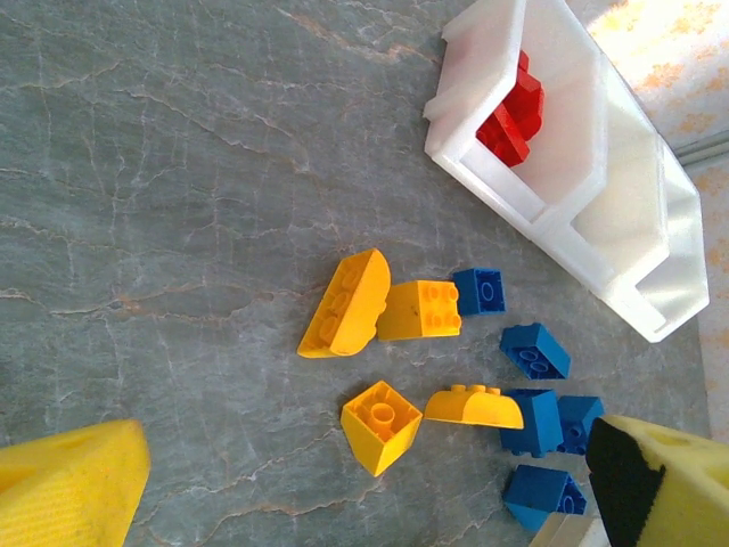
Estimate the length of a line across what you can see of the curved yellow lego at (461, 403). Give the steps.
Physical size ≈ 6.3 cm
Edges: (429, 400), (520, 409)
Apparent size = √((520 - 429)² + (409 - 400)²) = 91 px
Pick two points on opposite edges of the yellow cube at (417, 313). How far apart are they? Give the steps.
Physical size ≈ 3.1 cm
Edges: (415, 280), (419, 336)
Apparent size = √((419 - 415)² + (336 - 280)²) = 56 px
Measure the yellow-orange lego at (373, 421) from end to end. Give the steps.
Physical size ≈ 4.2 cm
Edges: (352, 399), (404, 452)
Apparent size = √((404 - 352)² + (452 - 399)²) = 74 px
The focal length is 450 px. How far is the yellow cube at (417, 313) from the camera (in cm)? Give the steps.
Depth = focal length × physical size / apparent size = 450 × 3.1 / 56 = 24.9 cm
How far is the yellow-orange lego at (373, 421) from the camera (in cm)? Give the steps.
Depth = focal length × physical size / apparent size = 450 × 4.2 / 74 = 25.5 cm
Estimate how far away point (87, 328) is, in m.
0.180
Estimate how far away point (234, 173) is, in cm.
23.4
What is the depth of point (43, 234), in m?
0.176
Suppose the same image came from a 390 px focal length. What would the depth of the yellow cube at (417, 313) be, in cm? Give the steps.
Depth = focal length × physical size / apparent size = 390 × 3.1 / 56 = 21.6 cm
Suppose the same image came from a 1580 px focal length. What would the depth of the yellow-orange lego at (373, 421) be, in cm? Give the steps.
Depth = focal length × physical size / apparent size = 1580 × 4.2 / 74 = 89.7 cm
